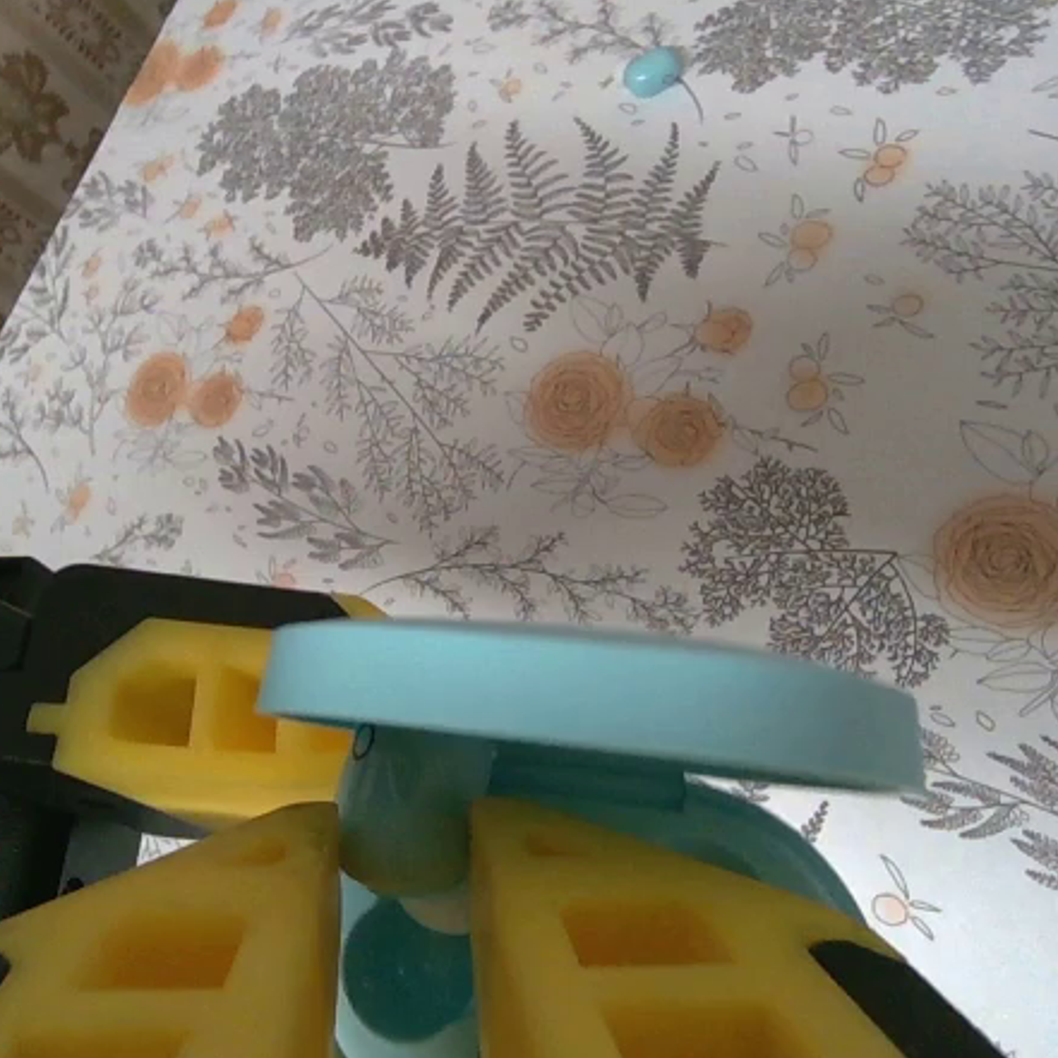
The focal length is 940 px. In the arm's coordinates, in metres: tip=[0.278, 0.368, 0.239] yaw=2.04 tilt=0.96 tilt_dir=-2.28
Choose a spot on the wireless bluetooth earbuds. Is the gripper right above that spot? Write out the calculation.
Wireless bluetooth earbuds: pixel (430, 795)
Spot straight below the gripper: (405, 843)
Offset right in the picture ~ 0.005 m
Offset up in the picture ~ 0.004 m
Picture right, in the arm's axes = (cos(yaw), sin(yaw)) = (cos(2.04), sin(2.04)) = (-0.452, 0.892)
Picture up, in the arm's axes = (-sin(yaw), cos(yaw)) = (-0.892, -0.452)
Move = offset right * picture right + offset up * picture up = 0.005 * (-0.452, 0.892) + 0.004 * (-0.892, -0.452) = (-0.006, 0.003) m
Target = tip + move = (0.278, 0.368) + (-0.006, 0.003) = (0.272, 0.371) m
Distance to move = sqrt((-0.006)**2 + 0.003**2) = 0.007 m
Lined up (within 0.02 m)? 0.007 < 0.02, so yes
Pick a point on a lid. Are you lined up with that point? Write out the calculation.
Lid: pixel (579, 699)
Spot straight below the gripper: (405, 843)
Offset right in the picture ~ 0.026 m
Offset up in the picture ~ 0.008 m
Picture right, in the arm's axes = (cos(yaw), sin(yaw)) = (cos(2.04), sin(2.04)) = (-0.452, 0.892)
Picture up, in the arm's axes = (-sin(yaw), cos(yaw)) = (-0.892, -0.452)
Move = offset right * picture right + offset up * picture up = 0.026 * (-0.452, 0.892) + 0.008 * (-0.892, -0.452) = (-0.019, 0.020) m
Target = tip + move = (0.278, 0.368) + (-0.019, 0.020) = (0.259, 0.388) m
Distance to move = sqrt((-0.019)**2 + 0.020**2) = 0.028 m
Lined up (within 0.02 m)? 0.028 >= 0.02, so no
